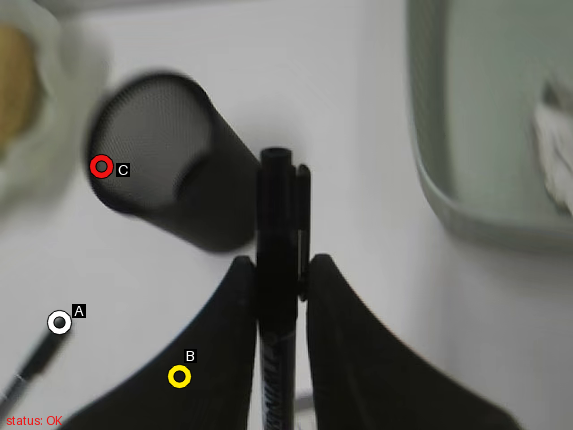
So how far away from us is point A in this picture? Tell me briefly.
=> The depth is 33.5 cm.
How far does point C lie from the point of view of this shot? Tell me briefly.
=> Depth: 24.4 cm.
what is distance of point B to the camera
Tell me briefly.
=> 6.7 cm or so.
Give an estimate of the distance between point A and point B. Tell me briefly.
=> About 31.7 cm, straight-line.
